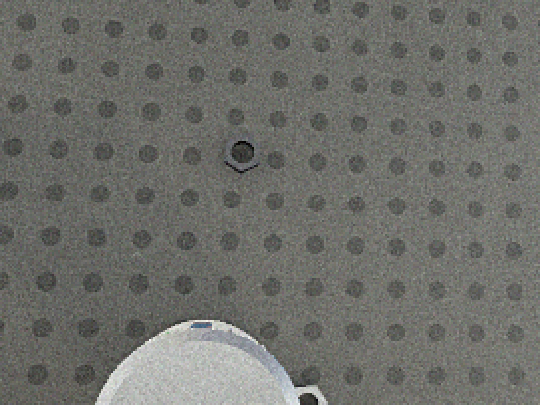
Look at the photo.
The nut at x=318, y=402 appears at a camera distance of 37.8 centimetres.
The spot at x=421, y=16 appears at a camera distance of 41.2 centimetres.
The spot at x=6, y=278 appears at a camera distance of 38.3 centimetres.
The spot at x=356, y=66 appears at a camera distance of 40.6 centimetres.
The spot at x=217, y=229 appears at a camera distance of 39.2 centimetres.
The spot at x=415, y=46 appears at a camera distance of 41.0 centimetres.
